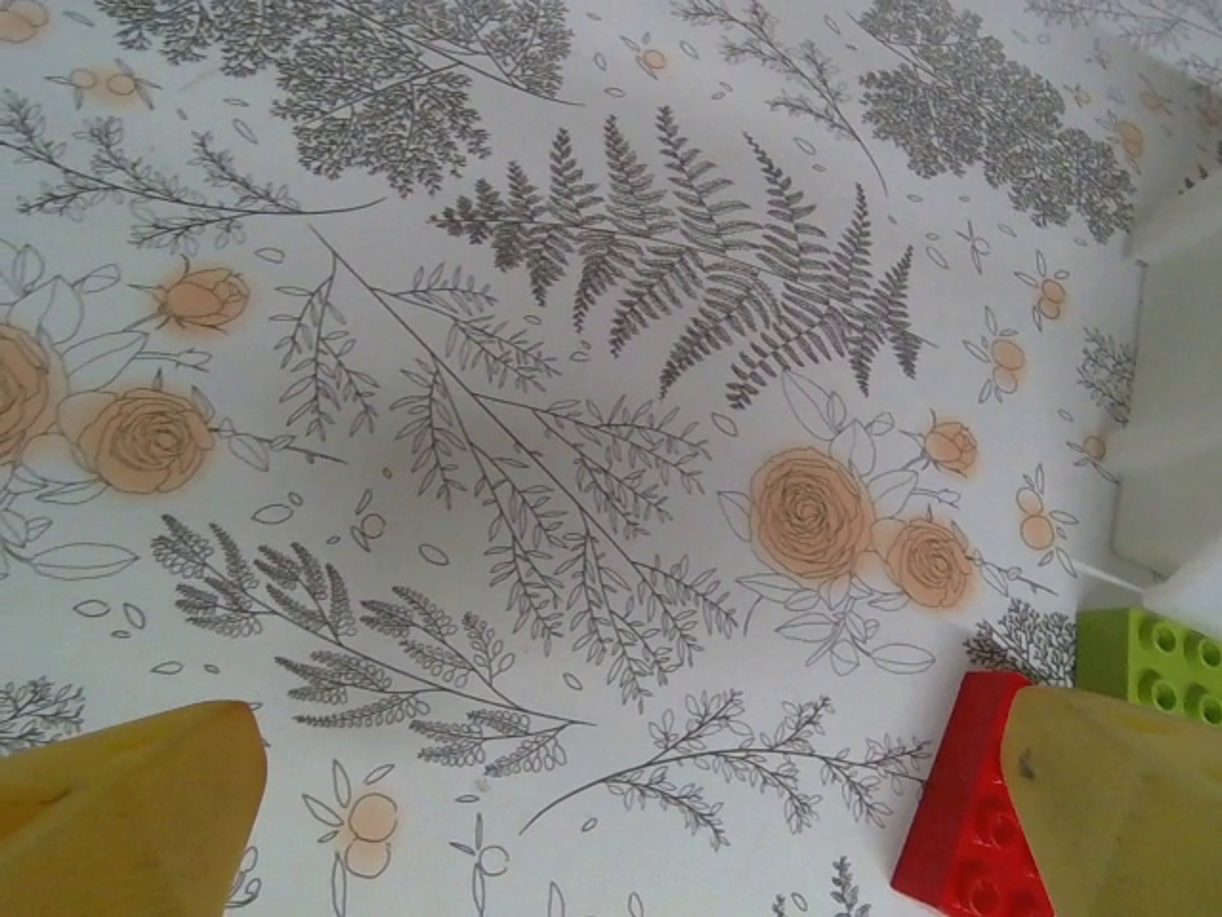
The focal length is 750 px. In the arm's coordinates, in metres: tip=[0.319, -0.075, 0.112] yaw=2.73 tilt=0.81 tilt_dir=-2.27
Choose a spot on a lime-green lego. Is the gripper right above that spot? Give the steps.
Lime-green lego: pixel (1138, 658)
Where the gripper would land: (518, 720)
Gap right in the image ≈ 0.173 m
Gap up in the image ≈ 0.013 m
Image right, in the arm's axes = (cos(yaw), sin(yaw)) = (cos(2.73), sin(2.73)) = (-0.916, 0.400)
Image up, in the arm's axes = (-sin(yaw), cos(yaw)) = (-0.400, -0.916)
Move = gap right * image right + gap up * image up = 0.173 * (-0.916, 0.400) + 0.013 * (-0.400, -0.916) = (-0.164, 0.057) m
New position = tip + move = (0.319, -0.075) + (-0.164, 0.057) = (0.155, -0.018) m
Length of the move = sqrt((-0.164)^2 + 0.057^2) = 0.174 m
Lined up (within 0.02 m)? 0.174 >= 0.02, so no
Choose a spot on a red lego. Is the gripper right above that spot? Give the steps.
Red lego: pixel (965, 864)
Where the gripper would land: (518, 720)
Gap right in the image ≈ 0.108 m
Gap up in the image ≈ -0.035 m
Image right, in the arm's axes = (cos(yaw), sin(yaw)) = (cos(2.73), sin(2.73)) = (-0.916, 0.400)
Image up, in the arm's axes = (-sin(yaw), cos(yaw)) = (-0.400, -0.916)
Move = gap right * image right + gap up * image up = 0.108 * (-0.916, 0.400) + (-0.035) * (-0.400, -0.916) = (-0.085, 0.075) m
New position = tip + move = (0.319, -0.075) + (-0.085, 0.075) = (0.234, 0.000) m
Length of the move = sqrt((-0.085)^2 + 0.075^2) = 0.113 m
Lined up (within 0.02 m)? 0.113 >= 0.02, so no
